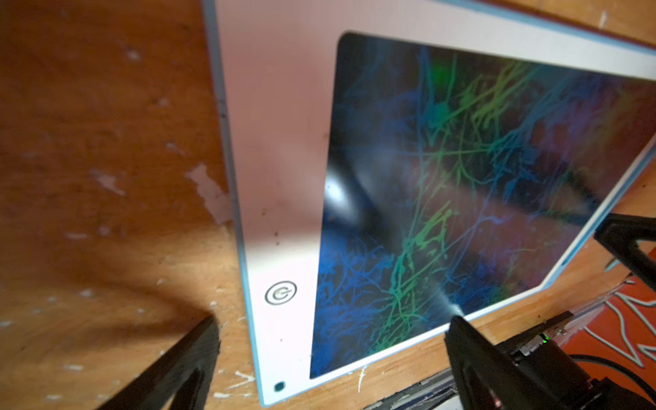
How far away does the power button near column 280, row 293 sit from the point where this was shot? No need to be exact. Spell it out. Four inches.
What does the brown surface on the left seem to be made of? It seems to be made of wood.
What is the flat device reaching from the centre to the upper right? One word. Tablet
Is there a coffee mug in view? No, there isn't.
